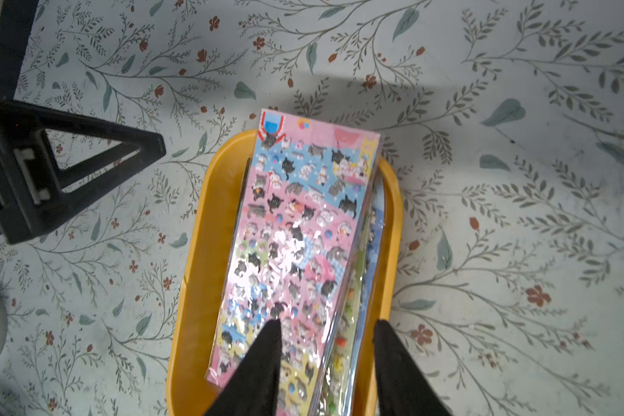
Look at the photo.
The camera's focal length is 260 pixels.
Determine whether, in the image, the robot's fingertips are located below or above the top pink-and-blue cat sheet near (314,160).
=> below
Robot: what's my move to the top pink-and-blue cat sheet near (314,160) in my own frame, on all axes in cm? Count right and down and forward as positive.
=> (-1.2, -2.1, 11.1)
